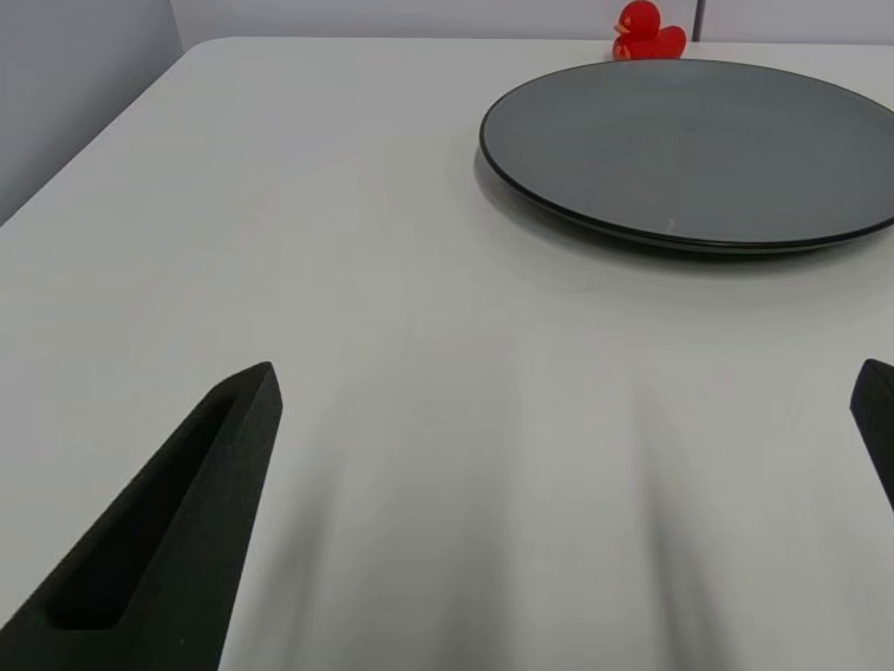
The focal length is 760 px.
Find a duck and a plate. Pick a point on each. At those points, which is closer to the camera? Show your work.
Duck: pixel (647, 32), depth: about 50.0 cm
Plate: pixel (705, 152), depth: about 41.4 cm
Depths: 41.4 < 50.0
Answer: plate
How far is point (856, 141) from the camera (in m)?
0.405
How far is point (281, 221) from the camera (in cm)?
37.1
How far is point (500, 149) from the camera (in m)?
0.391
